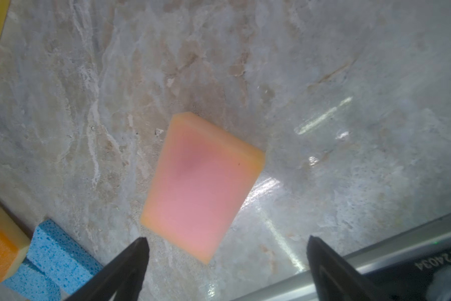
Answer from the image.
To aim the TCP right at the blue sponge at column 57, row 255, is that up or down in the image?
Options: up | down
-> down
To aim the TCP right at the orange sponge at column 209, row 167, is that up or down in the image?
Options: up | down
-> up
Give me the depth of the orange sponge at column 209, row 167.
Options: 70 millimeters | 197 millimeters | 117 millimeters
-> 117 millimeters
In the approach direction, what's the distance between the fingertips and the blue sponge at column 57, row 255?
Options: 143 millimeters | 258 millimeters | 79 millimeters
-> 79 millimeters
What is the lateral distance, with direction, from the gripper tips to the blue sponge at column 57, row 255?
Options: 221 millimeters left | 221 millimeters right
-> 221 millimeters left
